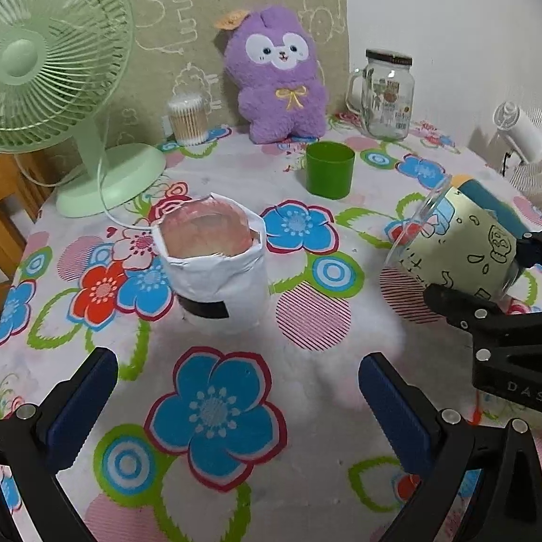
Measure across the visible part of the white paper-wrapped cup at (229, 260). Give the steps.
Physical size ≈ 6.1 cm
Edges: (170, 285), (264, 247)
Size in the image = √((264 - 170)² + (285 - 247)²) = 101 px
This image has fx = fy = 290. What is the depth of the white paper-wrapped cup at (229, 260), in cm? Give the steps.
Depth = focal length · physical size / size in the image = 290 · 6.1 / 101 = 17.5 cm
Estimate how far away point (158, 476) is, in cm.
13.7
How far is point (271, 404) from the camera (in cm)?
16.3
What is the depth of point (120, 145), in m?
0.440
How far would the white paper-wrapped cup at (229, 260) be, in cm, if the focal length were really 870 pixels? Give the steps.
Depth = focal length · physical size / size in the image = 870 · 6.1 / 101 = 52.5 cm
